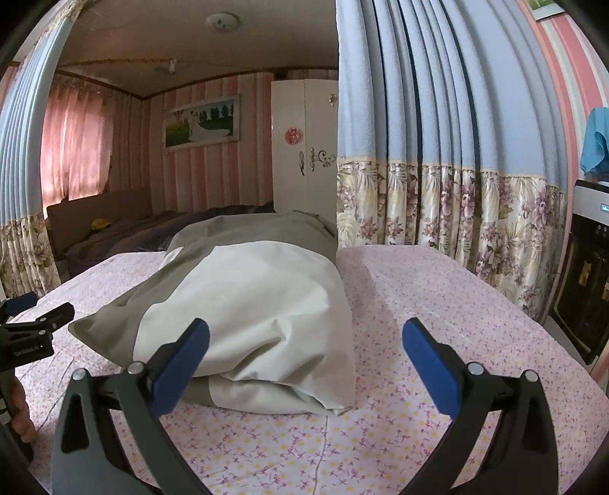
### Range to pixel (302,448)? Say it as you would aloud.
Thirteen centimetres

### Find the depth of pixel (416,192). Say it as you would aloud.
Sixty centimetres

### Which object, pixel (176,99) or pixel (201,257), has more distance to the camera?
Pixel (176,99)

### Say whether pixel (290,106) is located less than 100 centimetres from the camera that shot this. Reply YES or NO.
NO

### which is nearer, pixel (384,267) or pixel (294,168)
Pixel (384,267)

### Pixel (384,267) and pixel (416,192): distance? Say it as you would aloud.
Twenty-nine centimetres

